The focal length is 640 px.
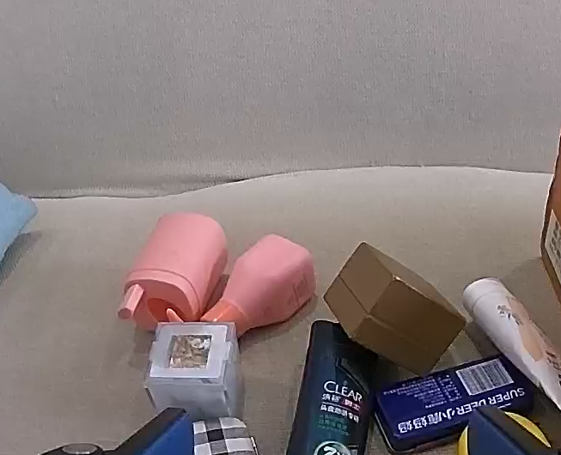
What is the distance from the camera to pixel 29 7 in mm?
545

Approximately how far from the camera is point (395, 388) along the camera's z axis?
1.153ft

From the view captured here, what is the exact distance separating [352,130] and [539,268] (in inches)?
8.60

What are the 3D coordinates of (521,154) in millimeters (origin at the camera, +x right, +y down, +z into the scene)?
(233, -73, 600)

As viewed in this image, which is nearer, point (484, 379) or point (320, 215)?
point (484, 379)

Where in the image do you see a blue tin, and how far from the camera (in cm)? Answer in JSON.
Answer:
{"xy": [452, 403], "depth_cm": 33.6}

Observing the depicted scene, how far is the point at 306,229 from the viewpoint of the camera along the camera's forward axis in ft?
1.745

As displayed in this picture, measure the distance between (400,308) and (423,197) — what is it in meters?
0.237

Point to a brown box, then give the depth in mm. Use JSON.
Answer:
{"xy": [396, 308], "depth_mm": 338}

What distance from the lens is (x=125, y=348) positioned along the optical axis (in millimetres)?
429

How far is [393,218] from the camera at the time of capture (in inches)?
21.09

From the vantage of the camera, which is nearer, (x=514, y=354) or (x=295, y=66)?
(x=514, y=354)

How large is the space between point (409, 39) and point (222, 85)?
174 millimetres

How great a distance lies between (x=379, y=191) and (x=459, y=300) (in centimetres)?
15.9

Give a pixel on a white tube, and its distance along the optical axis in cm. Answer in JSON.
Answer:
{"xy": [529, 342], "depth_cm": 34.4}

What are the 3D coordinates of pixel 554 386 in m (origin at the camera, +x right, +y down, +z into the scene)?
(0.148, 0.085, 0.320)

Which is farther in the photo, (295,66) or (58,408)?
(295,66)

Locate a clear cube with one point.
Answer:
(194, 368)

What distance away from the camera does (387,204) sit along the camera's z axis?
0.554 metres

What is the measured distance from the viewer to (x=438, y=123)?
0.590 meters

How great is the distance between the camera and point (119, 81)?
0.569m

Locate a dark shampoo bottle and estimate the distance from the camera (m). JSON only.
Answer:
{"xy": [327, 433], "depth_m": 0.318}
